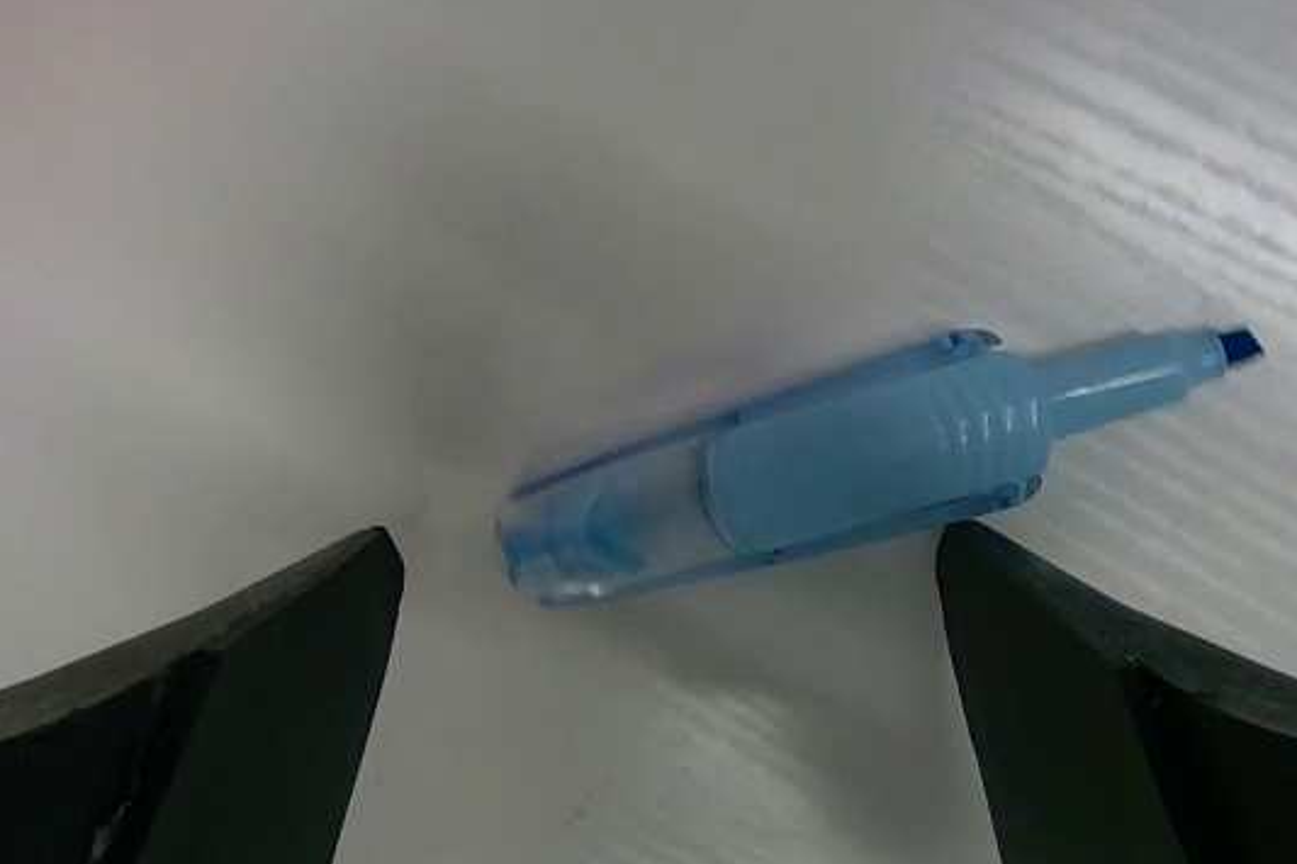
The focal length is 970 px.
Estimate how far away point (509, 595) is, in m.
0.16
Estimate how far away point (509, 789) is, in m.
0.17
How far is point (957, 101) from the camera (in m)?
0.14
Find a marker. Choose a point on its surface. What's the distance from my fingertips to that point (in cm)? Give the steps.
Where the fingertips would meet: at (666, 548), depth ≈ 14.9 cm
Marker: at (925, 434), depth ≈ 13.2 cm
Ahead = object depth − fingertip depth = 13.2 − 14.9 = -1.7 cm
Right of the fingertips ≈ 3.6 cm
Down from the fingertips ≈ -1.8 cm
Distance = √(ahead² + right² + down²) = √((-1.7)² + 3.6² + (-1.8)²) = 4.4 cm
